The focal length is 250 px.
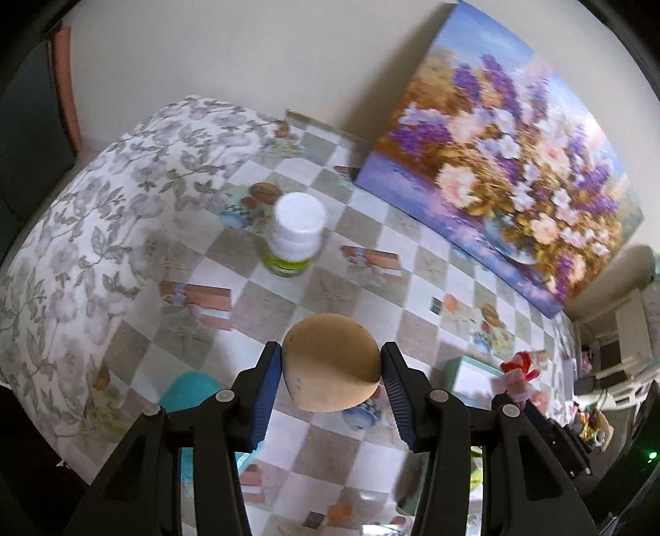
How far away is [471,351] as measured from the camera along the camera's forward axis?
341 millimetres

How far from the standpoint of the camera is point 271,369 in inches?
3.73

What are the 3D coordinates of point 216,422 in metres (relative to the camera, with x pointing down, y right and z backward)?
(0.040, -0.033, -0.060)

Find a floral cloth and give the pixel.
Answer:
[83,231]

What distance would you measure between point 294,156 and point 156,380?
1.294 ft

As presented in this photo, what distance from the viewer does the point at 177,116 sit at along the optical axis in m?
0.37

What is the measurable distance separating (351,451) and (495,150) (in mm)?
463

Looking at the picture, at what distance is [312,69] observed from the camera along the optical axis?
0.34 meters

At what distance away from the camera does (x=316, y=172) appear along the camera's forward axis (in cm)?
39.6

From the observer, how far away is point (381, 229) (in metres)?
0.38

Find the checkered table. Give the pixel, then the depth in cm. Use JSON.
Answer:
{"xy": [362, 231], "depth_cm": 36.9}

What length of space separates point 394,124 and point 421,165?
78 mm

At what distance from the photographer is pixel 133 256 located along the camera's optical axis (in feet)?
0.82

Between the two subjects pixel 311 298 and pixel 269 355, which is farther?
pixel 311 298

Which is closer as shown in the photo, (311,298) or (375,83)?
(311,298)

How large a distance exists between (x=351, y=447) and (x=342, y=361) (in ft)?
0.67

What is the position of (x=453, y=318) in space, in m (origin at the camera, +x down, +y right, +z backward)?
(0.054, 0.194, -0.355)

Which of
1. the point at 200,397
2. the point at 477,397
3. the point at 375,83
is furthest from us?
the point at 375,83

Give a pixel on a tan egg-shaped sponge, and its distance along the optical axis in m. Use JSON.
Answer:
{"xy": [331, 368], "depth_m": 0.104}

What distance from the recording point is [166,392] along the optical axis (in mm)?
149
